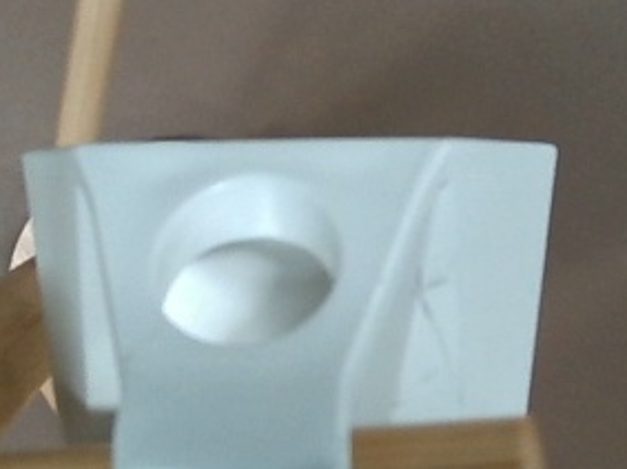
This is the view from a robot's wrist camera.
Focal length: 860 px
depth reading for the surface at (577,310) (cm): 37
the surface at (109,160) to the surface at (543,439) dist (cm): 31
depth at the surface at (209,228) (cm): 12
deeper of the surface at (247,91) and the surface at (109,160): surface at (247,91)
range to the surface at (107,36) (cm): 19
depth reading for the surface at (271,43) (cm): 35
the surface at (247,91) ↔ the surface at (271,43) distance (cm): 2
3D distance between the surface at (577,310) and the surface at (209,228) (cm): 29
